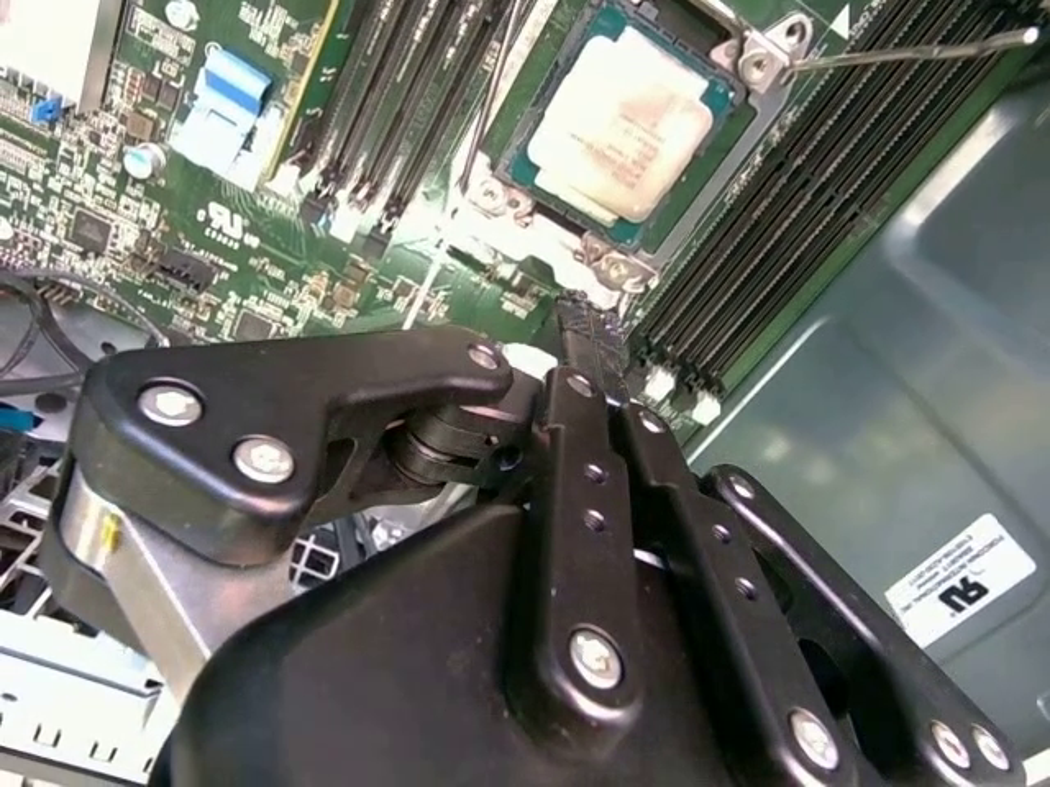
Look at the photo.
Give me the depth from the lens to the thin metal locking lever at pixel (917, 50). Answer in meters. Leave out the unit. 0.137
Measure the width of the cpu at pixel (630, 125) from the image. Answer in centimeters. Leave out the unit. 4.4
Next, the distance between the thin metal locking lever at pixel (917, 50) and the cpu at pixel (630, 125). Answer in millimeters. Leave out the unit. 72
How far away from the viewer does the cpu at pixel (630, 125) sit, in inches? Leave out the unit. 7.3
